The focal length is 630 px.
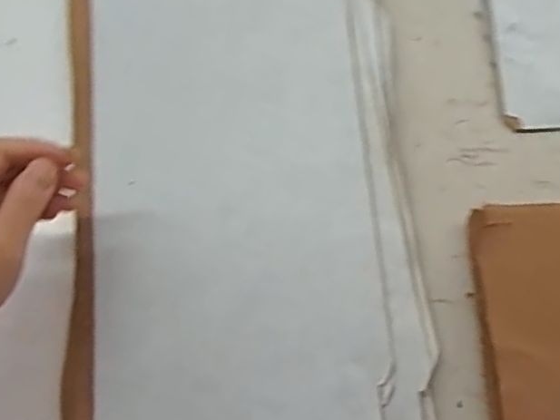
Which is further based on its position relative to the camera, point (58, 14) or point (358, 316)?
point (58, 14)

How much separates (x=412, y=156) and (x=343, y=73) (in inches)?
2.86

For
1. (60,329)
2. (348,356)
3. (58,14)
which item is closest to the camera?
(348,356)

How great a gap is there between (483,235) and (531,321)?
60 mm

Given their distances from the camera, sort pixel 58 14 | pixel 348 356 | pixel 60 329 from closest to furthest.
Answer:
pixel 348 356 < pixel 60 329 < pixel 58 14

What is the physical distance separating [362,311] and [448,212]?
8.9cm

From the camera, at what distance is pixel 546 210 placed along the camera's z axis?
0.37 metres

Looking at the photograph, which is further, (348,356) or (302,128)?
(302,128)

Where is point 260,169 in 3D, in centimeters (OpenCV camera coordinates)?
(-1.1, -2.5, 41.5)

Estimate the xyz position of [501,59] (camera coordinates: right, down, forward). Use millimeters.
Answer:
(155, -104, 429)

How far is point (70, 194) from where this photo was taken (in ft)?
1.36

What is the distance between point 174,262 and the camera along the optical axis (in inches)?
15.46

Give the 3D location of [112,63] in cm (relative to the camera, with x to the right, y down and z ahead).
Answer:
(-10.8, -9.5, 44.9)

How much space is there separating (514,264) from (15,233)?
0.28 metres

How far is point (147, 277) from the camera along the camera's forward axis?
15.42 inches

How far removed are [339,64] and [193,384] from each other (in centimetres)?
22.7

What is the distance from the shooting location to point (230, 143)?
42.2cm

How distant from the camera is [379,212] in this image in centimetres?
39.3

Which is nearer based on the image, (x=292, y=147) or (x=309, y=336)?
(x=309, y=336)

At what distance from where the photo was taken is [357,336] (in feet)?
1.20

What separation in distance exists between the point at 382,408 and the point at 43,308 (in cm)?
21.8

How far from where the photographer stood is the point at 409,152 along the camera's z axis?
0.41 meters

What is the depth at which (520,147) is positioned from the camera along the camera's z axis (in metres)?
0.41
